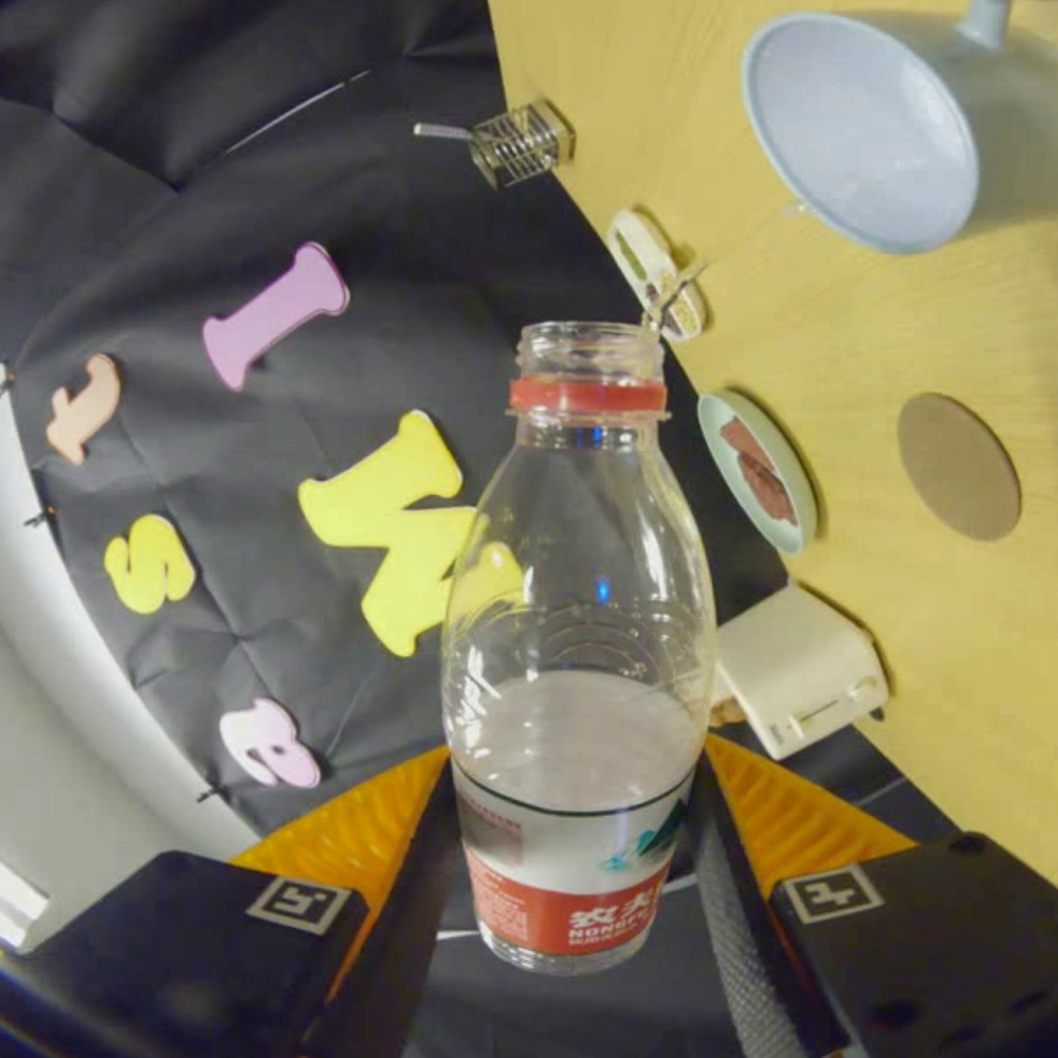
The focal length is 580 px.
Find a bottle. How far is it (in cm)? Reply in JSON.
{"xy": [576, 639], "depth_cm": 10.0}
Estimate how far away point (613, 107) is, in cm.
42.1
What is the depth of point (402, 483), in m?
0.864
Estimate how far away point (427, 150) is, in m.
0.755
